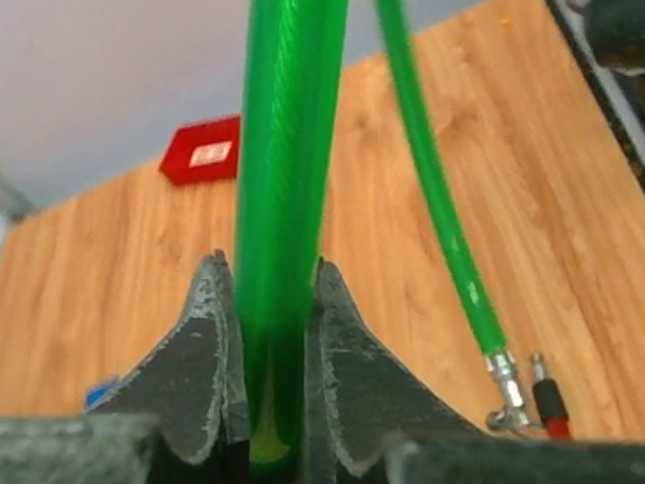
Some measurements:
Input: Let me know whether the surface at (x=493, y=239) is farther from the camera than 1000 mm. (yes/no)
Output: No
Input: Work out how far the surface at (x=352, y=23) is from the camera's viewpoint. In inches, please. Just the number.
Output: 32.9
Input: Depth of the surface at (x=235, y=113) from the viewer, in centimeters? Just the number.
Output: 93.1
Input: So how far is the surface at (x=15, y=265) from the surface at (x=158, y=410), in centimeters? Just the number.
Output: 90.5
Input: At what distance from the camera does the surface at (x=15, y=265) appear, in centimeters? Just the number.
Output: 91.3
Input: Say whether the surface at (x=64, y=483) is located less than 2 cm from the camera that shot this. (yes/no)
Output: No
